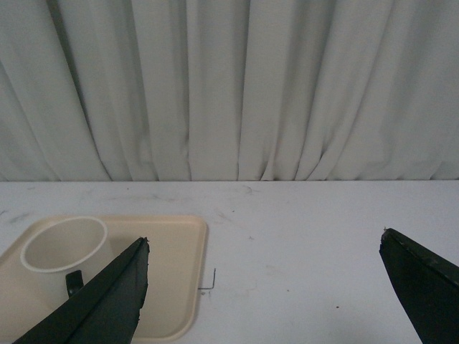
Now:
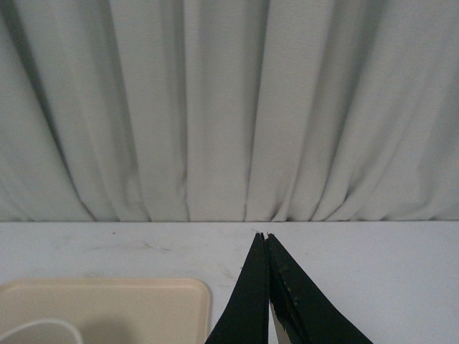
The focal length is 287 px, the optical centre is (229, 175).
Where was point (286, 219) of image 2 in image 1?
[273, 179]
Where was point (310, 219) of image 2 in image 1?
[293, 179]
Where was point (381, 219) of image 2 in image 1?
[354, 179]
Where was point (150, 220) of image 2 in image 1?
[157, 179]
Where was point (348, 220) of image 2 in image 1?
[325, 179]
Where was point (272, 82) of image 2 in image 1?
[255, 54]
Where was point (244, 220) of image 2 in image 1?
[237, 179]
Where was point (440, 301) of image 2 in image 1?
hidden
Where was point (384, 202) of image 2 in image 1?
[354, 161]
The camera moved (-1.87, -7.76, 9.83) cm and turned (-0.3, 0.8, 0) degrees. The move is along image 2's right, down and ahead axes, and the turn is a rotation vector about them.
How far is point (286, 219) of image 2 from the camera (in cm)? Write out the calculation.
In image 1: (273, 179)
Lens distortion: small
Corrected for the turn = (273, 179) rotated by (0.3, -0.8, 0) degrees = (269, 177)
Shift in y = 177 - 219 = -42 px
Pixels from centre = 177 - 175 = 2 px
Depth = (focal length * move down - pixels from centre * move ahead) / shift = (287 * (-7.76) - 2 * 9.83) / (-42) = (-2227.12 - 19.66) / (-42) = -2246.78 / (-42) = 53.5 cm
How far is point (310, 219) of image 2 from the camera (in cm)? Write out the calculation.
In image 1: (293, 179)
Lens distortion: small
Corrected for the turn = (293, 179) rotated by (0.3, -0.8, 0) degrees = (289, 177)
Shift in y = 177 - 219 = -42 px
Pixels from centre = 177 - 175 = 2 px
Depth = (focal length * move down - pixels from centre * move ahead) / shift = (287 * (-7.76) - 2 * 9.83) / (-42) = (-2227.12 - 19.66) / (-42) = -2246.78 / (-42) = 53.5 cm
